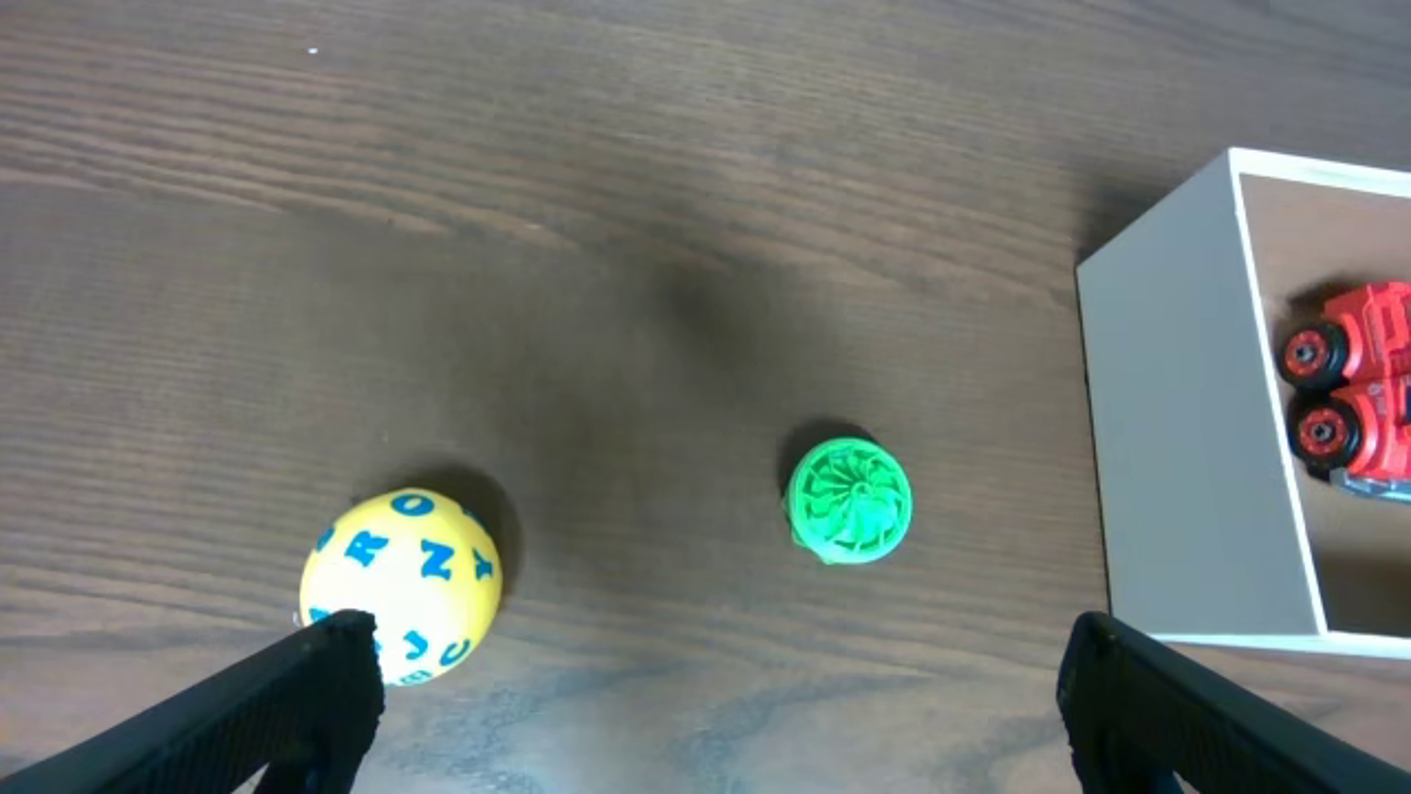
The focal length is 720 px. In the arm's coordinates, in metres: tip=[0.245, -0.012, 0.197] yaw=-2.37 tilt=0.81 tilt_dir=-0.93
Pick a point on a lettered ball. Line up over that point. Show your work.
Lettered ball: at (404, 561)
Going straight down, the gripper lands at: (633, 652)
Offset right in the picture ≈ -0.078 m
Offset up in the picture ≈ 0.027 m
Picture right, in the arm's axes = (cos(yaw), sin(yaw)) = (cos(-2.37), sin(-2.37)) = (-0.717, -0.697)
Picture up, in the arm's axes = (-sin(yaw), cos(yaw)) = (0.697, -0.717)
Move = offset right × picture right + offset up × picture up = -0.078 × (-0.717, -0.697) + 0.027 × (0.697, -0.717) = (0.075, 0.035) m
Target = tip + move = (0.245, -0.012) + (0.075, 0.035) = (0.320, 0.023) m
Distance to move = √(0.075² + 0.035²) = 0.083 m
Lined up to begin with (within 0.02 m)? 0.083 ≥ 0.02, so no
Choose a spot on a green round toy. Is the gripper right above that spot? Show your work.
Green round toy: at (849, 488)
Going straight down, the gripper lands at: (633, 652)
Offset right in the picture ≈ 0.084 m
Offset up in the picture ≈ 0.065 m
Picture right, in the arm's axes = (cos(yaw), sin(yaw)) = (cos(-2.37), sin(-2.37)) = (-0.717, -0.697)
Picture up, in the arm's axes = (-sin(yaw), cos(yaw)) = (0.697, -0.717)
Move = offset right × picture right + offset up × picture up = 0.084 × (-0.717, -0.697) + 0.065 × (0.697, -0.717) = (-0.015, -0.105) m
Target = tip + move = (0.245, -0.012) + (-0.015, -0.105) = (0.230, -0.117) m
Distance to move = √((-0.015)² + (-0.105)²) = 0.106 m
Lined up (within 0.02 m)? 0.106 ≥ 0.02, so no
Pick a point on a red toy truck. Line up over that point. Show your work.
Red toy truck: at (1345, 349)
Going straight down, the gripper lands at: (633, 652)
Offset right in the picture ≈ 0.335 m
Offset up in the picture ≈ 0.140 m
Picture right, in the arm's axes = (cos(yaw), sin(yaw)) = (cos(-2.37), sin(-2.37)) = (-0.717, -0.697)
Picture up, in the arm's axes = (-sin(yaw), cos(yaw)) = (0.697, -0.717)
Move = offset right × picture right + offset up × picture up = 0.335 × (-0.717, -0.697) + 0.140 × (0.697, -0.717) = (-0.143, -0.334) m
Target = tip + move = (0.245, -0.012) + (-0.143, -0.334) = (0.102, -0.346) m
Distance to move = √((-0.143)² + (-0.334)²) = 0.363 m
Lined up to begin with (within 0.02 m)? 0.363 ≥ 0.02, so no
